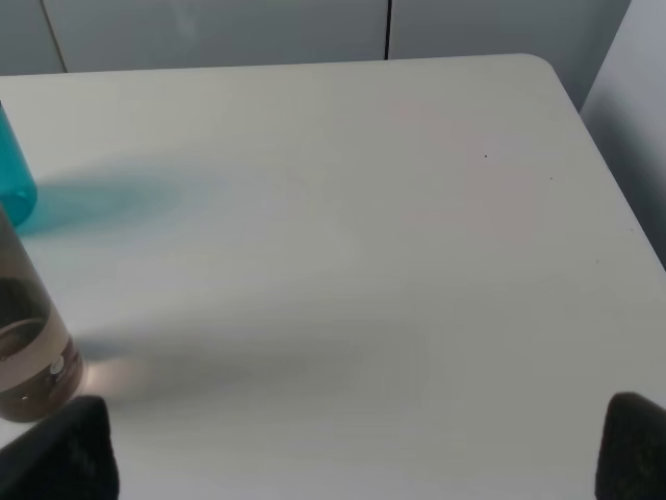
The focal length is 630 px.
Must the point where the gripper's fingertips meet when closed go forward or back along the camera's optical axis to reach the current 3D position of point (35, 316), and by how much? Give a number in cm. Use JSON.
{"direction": "forward", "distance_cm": 22.2}

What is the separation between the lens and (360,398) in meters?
0.408

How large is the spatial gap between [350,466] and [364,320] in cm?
10.5

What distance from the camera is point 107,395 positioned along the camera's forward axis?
0.403 metres

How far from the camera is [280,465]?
1.239 ft

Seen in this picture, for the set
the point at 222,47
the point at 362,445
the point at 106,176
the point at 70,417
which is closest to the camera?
the point at 70,417

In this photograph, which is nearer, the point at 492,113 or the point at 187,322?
the point at 187,322

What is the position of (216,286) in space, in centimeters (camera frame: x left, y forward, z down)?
(8.6, 46.3, 2.6)

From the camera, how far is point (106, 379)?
41.1 centimetres

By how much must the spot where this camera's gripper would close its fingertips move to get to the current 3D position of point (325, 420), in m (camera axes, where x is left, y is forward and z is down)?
(0.009, 0.277, 0.076)

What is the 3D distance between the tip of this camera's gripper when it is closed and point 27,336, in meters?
0.277

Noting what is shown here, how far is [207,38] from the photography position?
29.26 inches

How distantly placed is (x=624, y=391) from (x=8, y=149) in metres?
0.463

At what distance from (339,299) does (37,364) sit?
0.199 m

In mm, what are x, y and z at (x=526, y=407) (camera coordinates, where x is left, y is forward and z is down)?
(-122, 407, 100)

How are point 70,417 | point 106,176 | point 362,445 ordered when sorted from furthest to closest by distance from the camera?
point 106,176 → point 362,445 → point 70,417

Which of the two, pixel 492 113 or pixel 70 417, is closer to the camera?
pixel 70 417

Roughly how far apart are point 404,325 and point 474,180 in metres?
0.169

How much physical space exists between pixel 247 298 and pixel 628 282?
11.16 inches

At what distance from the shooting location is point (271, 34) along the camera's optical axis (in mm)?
745

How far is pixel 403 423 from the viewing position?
397 millimetres

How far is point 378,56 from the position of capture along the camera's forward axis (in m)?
0.773

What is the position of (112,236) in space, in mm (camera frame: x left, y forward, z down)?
(172, 492, -11)

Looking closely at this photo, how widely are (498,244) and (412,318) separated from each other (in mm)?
103

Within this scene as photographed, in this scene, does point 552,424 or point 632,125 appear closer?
point 552,424

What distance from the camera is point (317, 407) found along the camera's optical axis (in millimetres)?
402

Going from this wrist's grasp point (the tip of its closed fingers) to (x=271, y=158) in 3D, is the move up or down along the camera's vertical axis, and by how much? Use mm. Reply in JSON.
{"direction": "up", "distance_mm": 111}
